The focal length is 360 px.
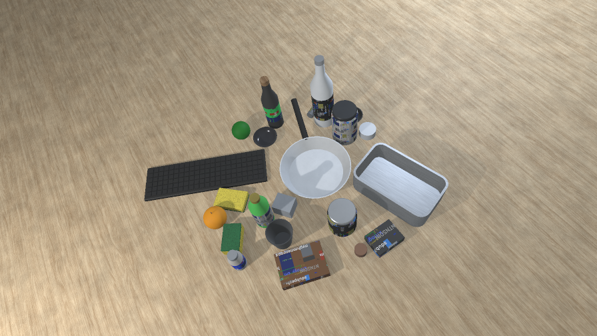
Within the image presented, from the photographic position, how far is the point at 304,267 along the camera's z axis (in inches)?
41.69

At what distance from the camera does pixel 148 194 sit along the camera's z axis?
4.150 feet

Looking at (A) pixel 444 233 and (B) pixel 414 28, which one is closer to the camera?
(A) pixel 444 233

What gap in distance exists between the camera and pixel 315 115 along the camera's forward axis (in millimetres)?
1304

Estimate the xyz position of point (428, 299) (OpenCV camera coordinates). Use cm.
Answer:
(36.0, 36.4, 100.8)

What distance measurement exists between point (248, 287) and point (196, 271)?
175mm

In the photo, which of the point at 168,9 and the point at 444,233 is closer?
the point at 444,233

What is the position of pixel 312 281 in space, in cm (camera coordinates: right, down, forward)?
(4.0, 33.0, 106.1)

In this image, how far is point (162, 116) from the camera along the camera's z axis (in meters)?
1.462

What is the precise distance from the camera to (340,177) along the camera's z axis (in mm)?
1225

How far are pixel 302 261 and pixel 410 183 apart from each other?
0.435 m

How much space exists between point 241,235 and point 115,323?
445 mm

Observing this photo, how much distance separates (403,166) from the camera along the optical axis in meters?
1.196

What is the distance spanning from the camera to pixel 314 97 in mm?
1215

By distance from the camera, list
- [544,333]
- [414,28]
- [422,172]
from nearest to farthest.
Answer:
[544,333]
[422,172]
[414,28]

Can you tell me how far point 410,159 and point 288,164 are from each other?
404 mm

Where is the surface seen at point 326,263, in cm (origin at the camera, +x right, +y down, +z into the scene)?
(8.1, 27.9, 105.7)

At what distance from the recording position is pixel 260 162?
1.277 m

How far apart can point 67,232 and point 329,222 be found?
90.3cm

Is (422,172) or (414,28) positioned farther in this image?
(414,28)

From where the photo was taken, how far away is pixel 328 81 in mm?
1169

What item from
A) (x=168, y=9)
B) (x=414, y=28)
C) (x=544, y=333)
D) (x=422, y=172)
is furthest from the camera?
(x=168, y=9)

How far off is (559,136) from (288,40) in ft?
3.584
